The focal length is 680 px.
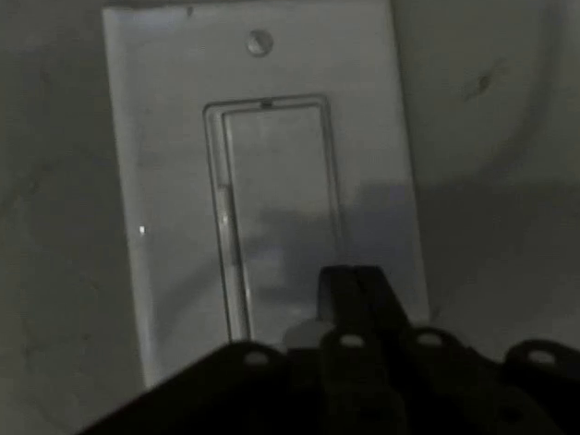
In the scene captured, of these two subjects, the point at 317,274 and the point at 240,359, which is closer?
the point at 240,359

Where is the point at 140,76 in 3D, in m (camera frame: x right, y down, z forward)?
(-0.040, -0.037, 0.178)

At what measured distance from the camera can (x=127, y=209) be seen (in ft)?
0.57

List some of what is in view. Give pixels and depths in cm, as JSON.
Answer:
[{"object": "paddle", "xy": [283, 159], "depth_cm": 18.5}, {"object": "plate", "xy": [166, 196], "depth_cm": 17.7}]

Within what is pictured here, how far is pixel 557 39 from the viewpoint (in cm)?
21.3

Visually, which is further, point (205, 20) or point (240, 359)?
point (205, 20)

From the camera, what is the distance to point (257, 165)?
0.602 feet

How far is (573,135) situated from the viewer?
0.696ft

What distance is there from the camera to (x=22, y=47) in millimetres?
172

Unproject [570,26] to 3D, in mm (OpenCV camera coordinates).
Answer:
(83, -57, 214)

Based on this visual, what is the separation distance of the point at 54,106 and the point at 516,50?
134 millimetres

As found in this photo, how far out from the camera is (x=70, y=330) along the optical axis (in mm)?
170

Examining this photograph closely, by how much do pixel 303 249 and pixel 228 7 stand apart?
6.8 centimetres

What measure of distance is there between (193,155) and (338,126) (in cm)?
4.1

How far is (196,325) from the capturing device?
0.18m

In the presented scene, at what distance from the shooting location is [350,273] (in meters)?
0.17

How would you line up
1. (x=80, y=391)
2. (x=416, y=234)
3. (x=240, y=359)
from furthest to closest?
(x=416, y=234) > (x=80, y=391) > (x=240, y=359)

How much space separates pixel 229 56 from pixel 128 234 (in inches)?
2.16
